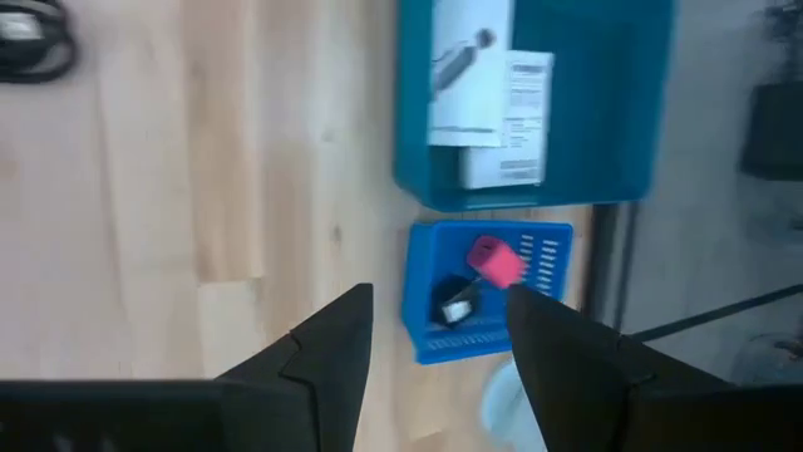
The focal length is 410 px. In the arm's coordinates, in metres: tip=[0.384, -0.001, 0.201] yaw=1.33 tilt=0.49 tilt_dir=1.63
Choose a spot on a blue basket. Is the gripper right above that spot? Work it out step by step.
Blue basket: pixel (464, 338)
Spot straight below the gripper: (283, 196)
Error right in the image ~ 0.141 m
Error up in the image ~ -0.128 m
Image right, in the arm's axes = (cos(yaw), sin(yaw)) = (cos(1.33), sin(1.33)) = (0.238, 0.971)
Image up, in the arm's axes = (-sin(yaw), cos(yaw)) = (-0.971, 0.238)
Move = error right * image right + error up * image up = 0.141 * (0.238, 0.971) + (-0.128) * (-0.971, 0.238) = (0.158, 0.106) m
New position = tip + move = (0.384, -0.001) + (0.158, 0.106) = (0.542, 0.105) m
Length of the move = sqrt(0.158**2 + 0.106**2) = 0.190 m
Lined up (within 0.02 m)? 0.190 >= 0.02, so no
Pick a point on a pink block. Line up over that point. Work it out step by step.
Pink block: pixel (494, 259)
Spot straight below the gripper: (283, 196)
Error right in the image ~ 0.173 m
Error up in the image ~ -0.062 m
Image right, in the arm's axes = (cos(yaw), sin(yaw)) = (cos(1.33), sin(1.33)) = (0.238, 0.971)
Image up, in the arm's axes = (-sin(yaw), cos(yaw)) = (-0.971, 0.238)
Move = error right * image right + error up * image up = 0.173 * (0.238, 0.971) + (-0.062) * (-0.971, 0.238) = (0.101, 0.153) m
New position = tip + move = (0.384, -0.001) + (0.101, 0.153) = (0.485, 0.152) m
Length of the move = sqrt(0.101**2 + 0.153**2) = 0.183 m
Already lined up (within 0.02 m)? 0.183 >= 0.02, so no
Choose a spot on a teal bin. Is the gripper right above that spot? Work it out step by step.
Teal bin: pixel (606, 38)
Spot straight below the gripper: (283, 196)
Error right in the image ~ 0.327 m
Error up in the image ~ 0.143 m
Image right, in the arm's axes = (cos(yaw), sin(yaw)) = (cos(1.33), sin(1.33)) = (0.238, 0.971)
Image up, in the arm's axes = (-sin(yaw), cos(yaw)) = (-0.971, 0.238)
Move = error right * image right + error up * image up = 0.327 * (0.238, 0.971) + 0.143 * (-0.971, 0.238) = (-0.061, 0.352) m
New position = tip + move = (0.384, -0.001) + (-0.061, 0.352) = (0.323, 0.351) m
Length of the move = sqrt((-0.061)**2 + 0.352**2) = 0.357 m
Lined up (within 0.02 m)? 0.357 >= 0.02, so no
